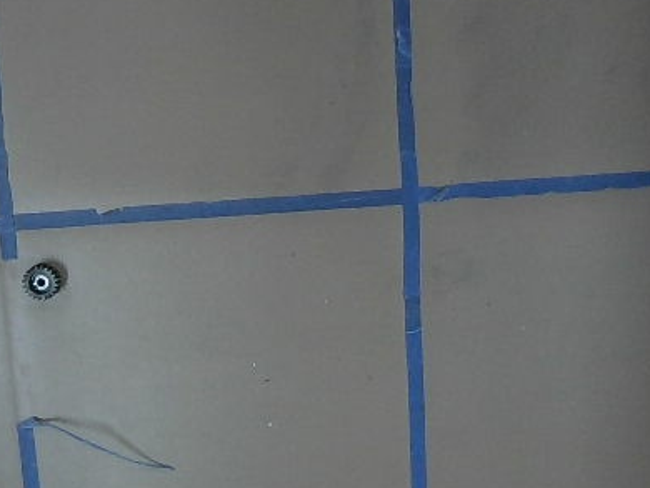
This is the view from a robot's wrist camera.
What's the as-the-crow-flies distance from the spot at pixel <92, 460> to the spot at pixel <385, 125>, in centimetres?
Roughly 27.8 cm
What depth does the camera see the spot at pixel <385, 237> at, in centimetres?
Roughly 48.3 cm
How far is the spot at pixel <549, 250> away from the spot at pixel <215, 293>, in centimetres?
Roughly 20.8 cm
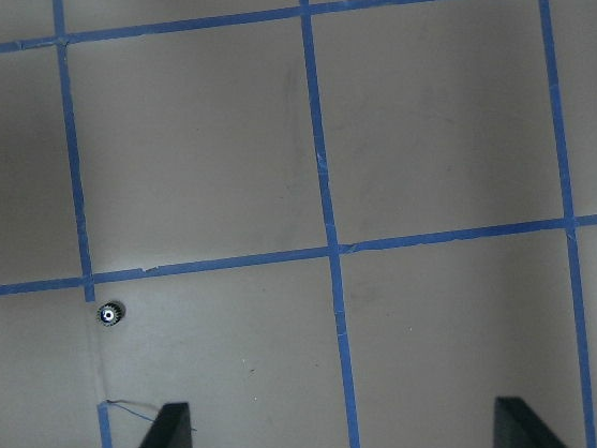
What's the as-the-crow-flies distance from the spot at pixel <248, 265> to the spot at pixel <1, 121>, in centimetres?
Roughly 28.2 cm
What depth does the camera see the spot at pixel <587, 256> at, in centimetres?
Roughly 49.6 cm
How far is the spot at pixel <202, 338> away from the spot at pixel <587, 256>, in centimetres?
Roughly 39.5 cm
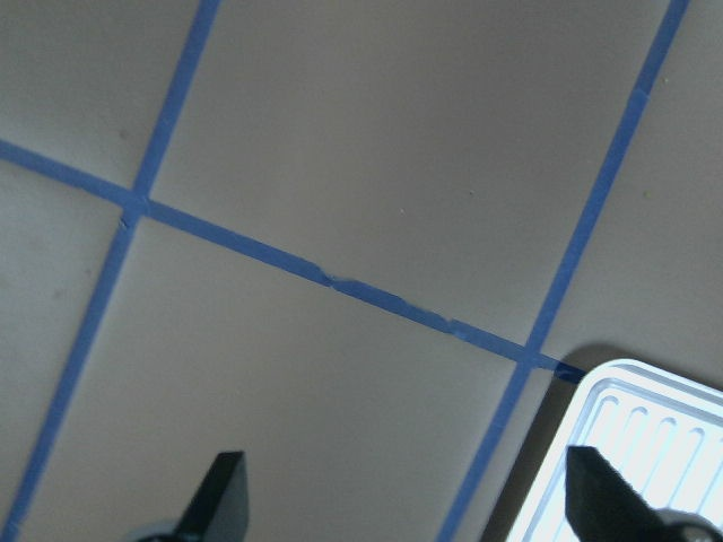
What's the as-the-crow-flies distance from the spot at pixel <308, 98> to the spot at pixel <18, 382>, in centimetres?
Roughly 22.7 cm
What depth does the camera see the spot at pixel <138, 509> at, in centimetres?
Roughly 30.7 cm
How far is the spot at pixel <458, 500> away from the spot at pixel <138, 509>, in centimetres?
Roughly 18.9 cm
